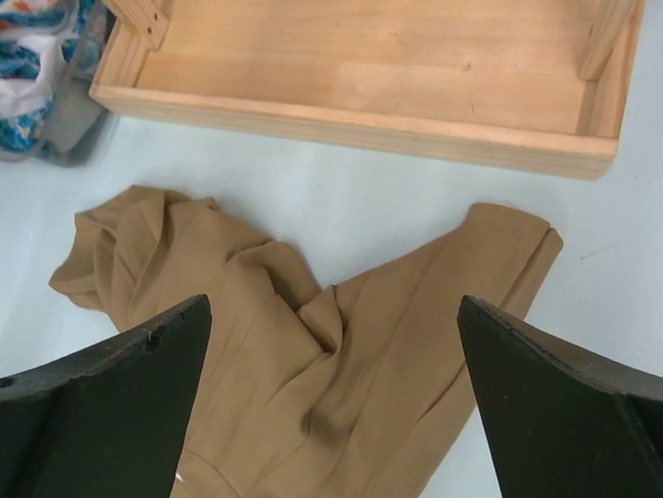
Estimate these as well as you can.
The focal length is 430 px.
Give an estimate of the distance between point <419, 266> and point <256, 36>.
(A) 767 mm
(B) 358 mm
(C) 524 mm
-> B
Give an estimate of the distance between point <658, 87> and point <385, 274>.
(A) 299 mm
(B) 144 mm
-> A
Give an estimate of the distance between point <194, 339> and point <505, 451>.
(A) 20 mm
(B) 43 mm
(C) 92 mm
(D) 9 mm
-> C
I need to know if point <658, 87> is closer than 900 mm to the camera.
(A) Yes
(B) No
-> A
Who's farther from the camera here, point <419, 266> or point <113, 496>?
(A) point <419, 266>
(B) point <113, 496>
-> A
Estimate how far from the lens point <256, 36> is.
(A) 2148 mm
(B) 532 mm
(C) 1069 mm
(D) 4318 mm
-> B
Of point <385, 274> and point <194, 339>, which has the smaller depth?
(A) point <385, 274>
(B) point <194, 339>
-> B
